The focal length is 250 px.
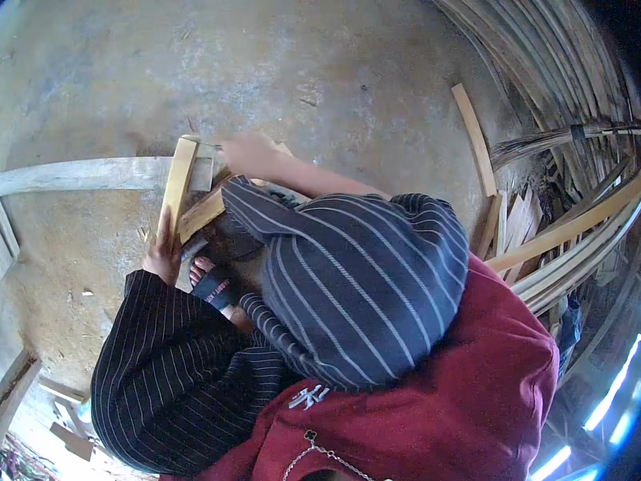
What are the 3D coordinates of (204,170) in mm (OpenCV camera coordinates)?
(-218, -136, 420)

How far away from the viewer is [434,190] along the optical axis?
2.364 feet

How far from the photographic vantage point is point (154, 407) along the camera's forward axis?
8.85 inches

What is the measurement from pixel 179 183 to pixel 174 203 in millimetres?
39

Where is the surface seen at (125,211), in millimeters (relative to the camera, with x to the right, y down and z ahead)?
(-438, -70, 428)

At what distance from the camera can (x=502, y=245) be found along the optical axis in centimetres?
82.1

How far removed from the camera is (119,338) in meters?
0.24

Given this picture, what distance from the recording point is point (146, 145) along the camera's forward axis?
0.40m

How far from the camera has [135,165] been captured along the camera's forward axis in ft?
1.21

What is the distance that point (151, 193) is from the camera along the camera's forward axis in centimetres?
44.0

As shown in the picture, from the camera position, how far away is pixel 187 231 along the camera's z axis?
0.47m

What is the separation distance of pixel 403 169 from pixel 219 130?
49.6 cm

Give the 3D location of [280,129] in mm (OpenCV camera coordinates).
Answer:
(-83, -244, 498)

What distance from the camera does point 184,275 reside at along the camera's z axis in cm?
50.9
